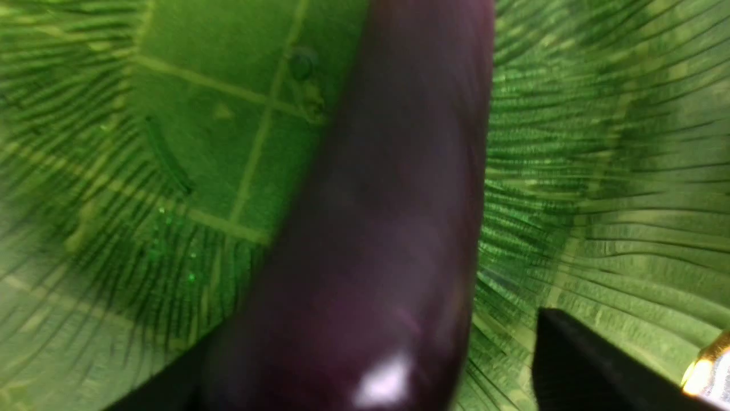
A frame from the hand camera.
1. If I'm looking through this camera, how far away is pixel (x=60, y=234)?
Approx. 166 millimetres
2. If I'm looking through this camera, how far away is pixel (x=557, y=101)?
Approx. 143 millimetres
3. If I'm looking through this camera, how far away is pixel (x=545, y=20)?
Approx. 145 millimetres
4. If I'm looking through this camera, how far away is pixel (x=602, y=140)?
Approx. 141 millimetres
